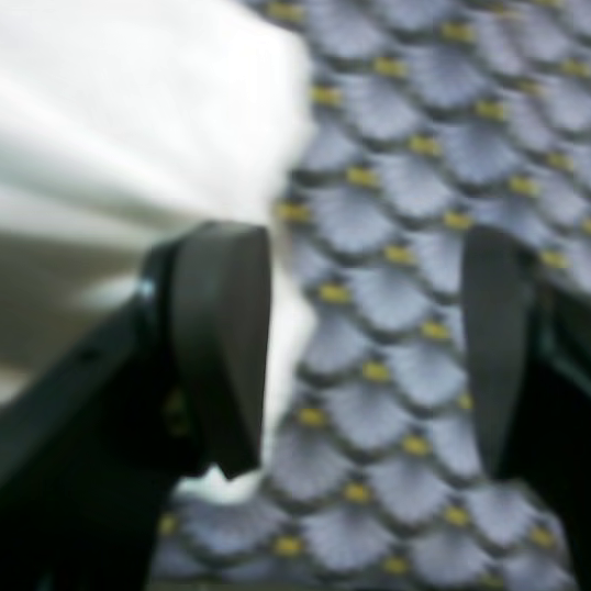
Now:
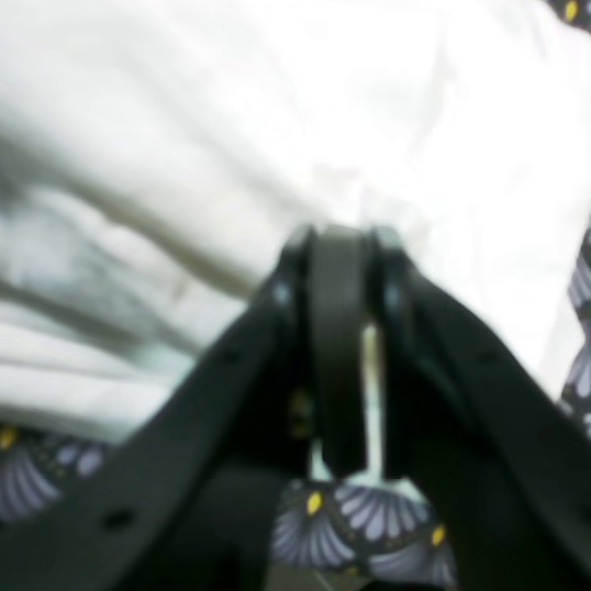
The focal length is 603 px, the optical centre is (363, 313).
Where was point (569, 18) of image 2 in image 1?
[272, 16]
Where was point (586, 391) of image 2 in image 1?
[323, 368]
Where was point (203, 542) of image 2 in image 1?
on the gripper
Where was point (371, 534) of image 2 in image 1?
hidden
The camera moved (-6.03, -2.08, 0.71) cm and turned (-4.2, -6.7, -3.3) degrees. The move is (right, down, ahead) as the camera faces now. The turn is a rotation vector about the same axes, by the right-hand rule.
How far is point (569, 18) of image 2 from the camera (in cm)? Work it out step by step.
In image 1: (272, 16)
Lens distortion: small
Corrected for the turn = (272, 16) rotated by (4.2, 6.7, 3.3) degrees = (360, -41)
Shift in x = 360 - 569 = -209 px
Pixels from centre = 360 - 363 = -3 px
Depth = (focal length × move right - pixels from centre × move ahead) / shift = (603 × (-6.03) - (-3) × 0.71) / (-209) = (-3636.09 - (-2.13)) / (-209) = -3633.96 / (-209) = 17.4 cm
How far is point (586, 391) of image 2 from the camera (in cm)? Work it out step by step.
In image 1: (323, 368)
Lens distortion: small
Corrected for the turn = (323, 368) rotated by (4.2, 6.7, 3.3) degrees = (392, 323)
Shift in x = 392 - 586 = -194 px
Pixels from centre = 392 - 363 = 29 px
Depth = (focal length × move right - pixels from centre × move ahead) / shift = (603 × (-6.03) - 29 × 0.71) / (-194) = (-3636.09 - 20.59) / (-194) = -3656.68 / (-194) = 18.8 cm
